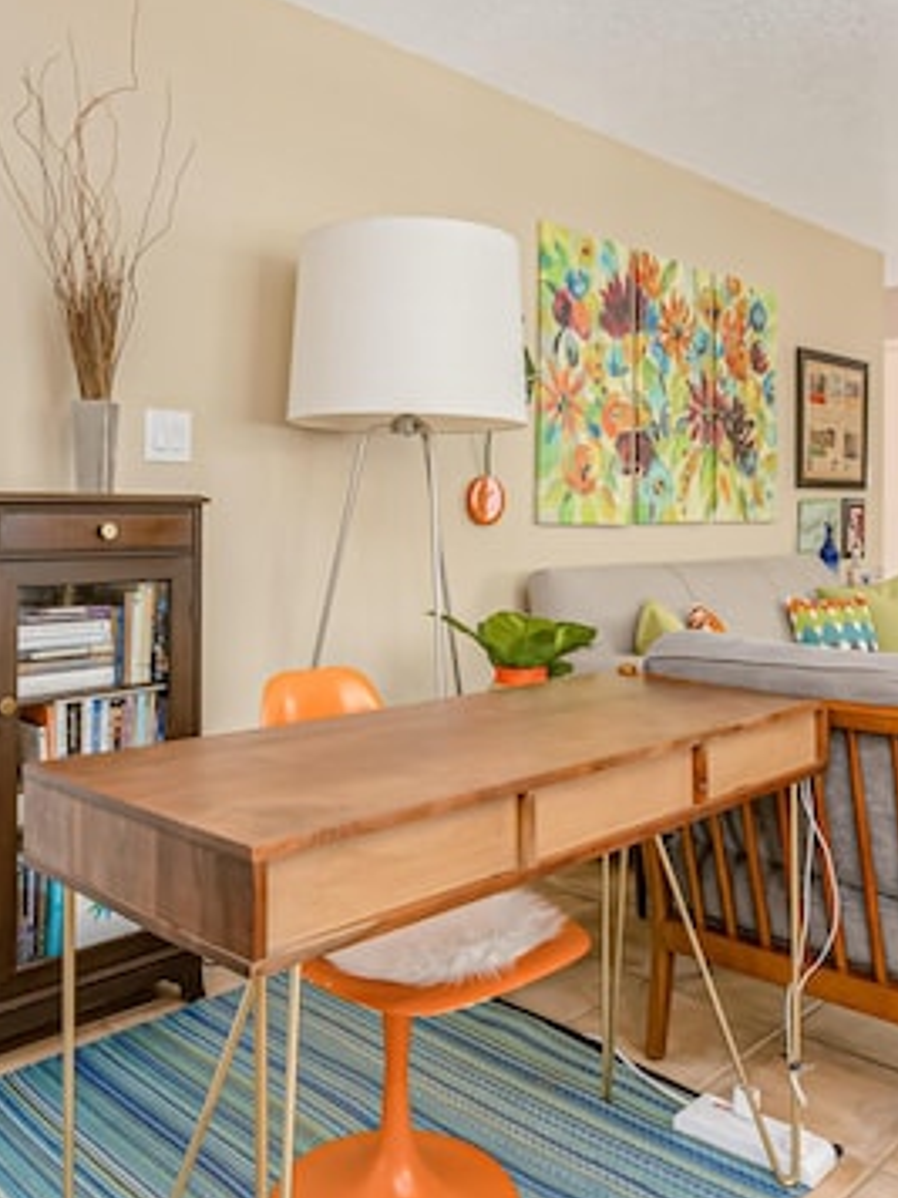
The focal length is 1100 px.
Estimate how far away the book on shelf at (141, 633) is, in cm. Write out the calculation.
Opposite edges: (143, 581), (143, 685)
Physical span ≈ 22.5 cm
Apparent span = 685 − 581 = 104 px
Depth = focal length × physical span / apparent span = 1100 × 22.5 / 104 = 238.0 cm
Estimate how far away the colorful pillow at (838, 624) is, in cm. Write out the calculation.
Opposite edges: (788, 624), (874, 624)
Physical span ≈ 32.6 cm
Apparent span = 874 − 788 = 86 px
Depth = focal length × physical span / apparent span = 1100 × 32.6 / 86 = 417.0 cm
